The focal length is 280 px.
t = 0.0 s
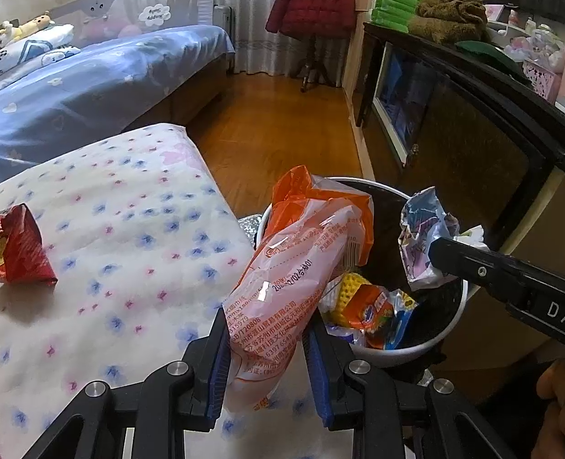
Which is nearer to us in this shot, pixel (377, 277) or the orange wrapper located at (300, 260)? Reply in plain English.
It looks like the orange wrapper located at (300, 260) is nearer.
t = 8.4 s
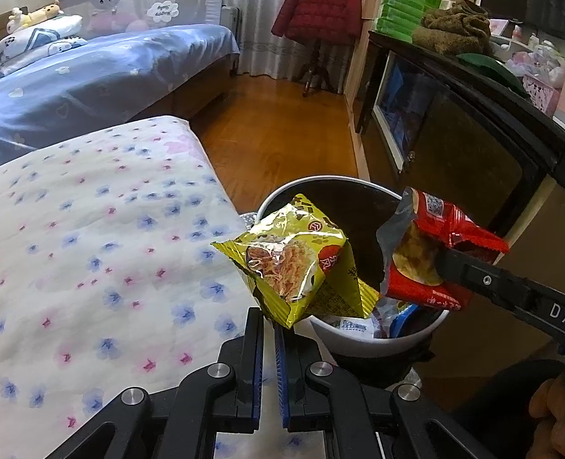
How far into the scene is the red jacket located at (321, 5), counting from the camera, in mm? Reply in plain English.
I'd estimate 1475 millimeters.
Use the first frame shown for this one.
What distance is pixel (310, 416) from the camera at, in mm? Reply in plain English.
Roughly 119 millimeters.
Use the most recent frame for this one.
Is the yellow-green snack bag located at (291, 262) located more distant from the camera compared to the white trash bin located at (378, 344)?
No.
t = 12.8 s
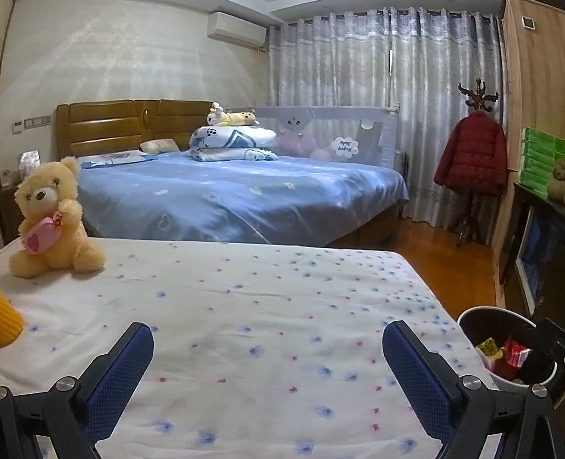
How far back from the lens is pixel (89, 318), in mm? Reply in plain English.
It's 276 millimeters away.
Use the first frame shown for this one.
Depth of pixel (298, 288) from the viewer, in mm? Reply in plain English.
About 97 millimeters from the camera.
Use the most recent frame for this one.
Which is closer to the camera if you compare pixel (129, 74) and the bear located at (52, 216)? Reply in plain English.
It looks like the bear located at (52, 216) is nearer.
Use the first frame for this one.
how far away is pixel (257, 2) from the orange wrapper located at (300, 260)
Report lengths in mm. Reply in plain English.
2428 millimeters or so.
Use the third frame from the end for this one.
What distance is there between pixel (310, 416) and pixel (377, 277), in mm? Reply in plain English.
The distance is about 261 millimeters.
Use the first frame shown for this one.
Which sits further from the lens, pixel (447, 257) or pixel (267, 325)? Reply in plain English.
Pixel (447, 257) is more distant.
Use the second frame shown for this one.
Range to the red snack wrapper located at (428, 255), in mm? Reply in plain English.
Roughly 149 millimeters.
